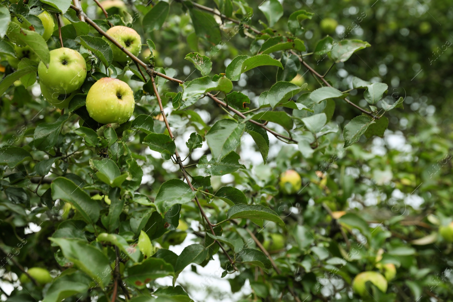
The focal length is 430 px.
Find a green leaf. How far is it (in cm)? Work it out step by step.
Position in the image: (86, 259)
Edge pixels: (49, 237), (110, 277)
Size in pixels = √((110 − 49)² + (277 − 237)²) = 73 px
True size ≈ 8.4 cm
Distance = focal length × true size / size in pixels = 430 × 8.4 / 73 = 49.5 cm
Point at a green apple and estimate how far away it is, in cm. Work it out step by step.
Position in the image: (110, 101)
Edge pixels: (86, 96), (134, 106)
Size in pixels = √((134 − 86)² + (106 − 96)²) = 49 px
True size ≈ 7.1 cm
Distance = focal length × true size / size in pixels = 430 × 7.1 / 49 = 62.3 cm
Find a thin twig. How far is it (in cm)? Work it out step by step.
Position in the image: (185, 173)
Edge pixels: (151, 75), (235, 269)
Size in pixels = √((235 − 151)² + (269 − 75)²) = 211 px
True size ≈ 30.5 cm
Distance = focal length × true size / size in pixels = 430 × 30.5 / 211 = 62.2 cm
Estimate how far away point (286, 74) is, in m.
0.80
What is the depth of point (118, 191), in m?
0.58
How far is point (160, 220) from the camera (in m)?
0.63
